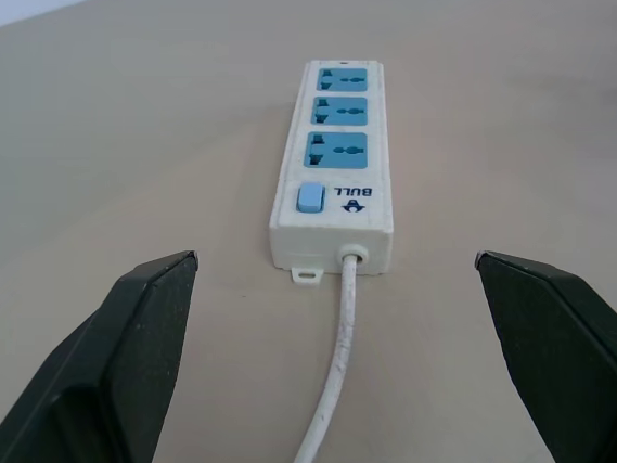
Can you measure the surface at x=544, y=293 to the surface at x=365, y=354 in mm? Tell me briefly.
Around 108 millimeters, point to point.
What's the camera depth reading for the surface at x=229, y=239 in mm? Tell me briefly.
Depth: 219 millimeters.
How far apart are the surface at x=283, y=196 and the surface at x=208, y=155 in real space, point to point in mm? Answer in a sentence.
I get 92 millimeters.
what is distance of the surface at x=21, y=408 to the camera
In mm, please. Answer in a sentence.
The depth is 56 millimeters.
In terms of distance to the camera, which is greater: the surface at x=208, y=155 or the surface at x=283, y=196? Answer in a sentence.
The farther one is the surface at x=208, y=155.
